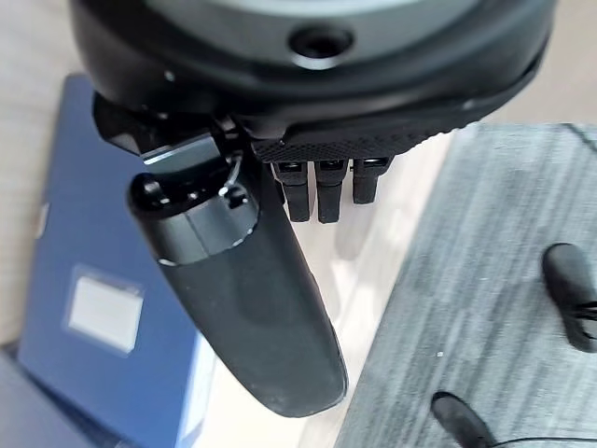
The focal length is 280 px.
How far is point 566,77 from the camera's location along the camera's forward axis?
32.3 cm

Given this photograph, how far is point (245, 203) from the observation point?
62mm

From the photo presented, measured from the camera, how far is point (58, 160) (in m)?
0.248

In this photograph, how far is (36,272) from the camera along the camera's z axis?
0.851 ft

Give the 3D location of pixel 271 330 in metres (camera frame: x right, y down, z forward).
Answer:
(-0.007, 0.027, 0.078)

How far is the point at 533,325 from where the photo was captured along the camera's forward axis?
0.599 m

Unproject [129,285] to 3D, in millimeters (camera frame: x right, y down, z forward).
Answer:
(-133, 41, 224)

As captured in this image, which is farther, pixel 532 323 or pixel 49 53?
pixel 532 323

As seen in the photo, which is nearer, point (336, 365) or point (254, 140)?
point (254, 140)

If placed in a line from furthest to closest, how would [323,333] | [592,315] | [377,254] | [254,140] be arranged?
1. [592,315]
2. [377,254]
3. [323,333]
4. [254,140]

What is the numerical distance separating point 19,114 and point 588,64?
1.796 ft

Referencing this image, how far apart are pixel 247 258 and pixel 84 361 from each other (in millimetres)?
267

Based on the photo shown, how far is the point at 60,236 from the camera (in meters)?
0.249

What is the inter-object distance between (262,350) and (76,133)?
0.871 feet

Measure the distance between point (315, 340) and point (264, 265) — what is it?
32mm

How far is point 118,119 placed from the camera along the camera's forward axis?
55mm

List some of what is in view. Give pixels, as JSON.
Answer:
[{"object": "blue folder", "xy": [104, 281]}]

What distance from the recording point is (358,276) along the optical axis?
20.4cm
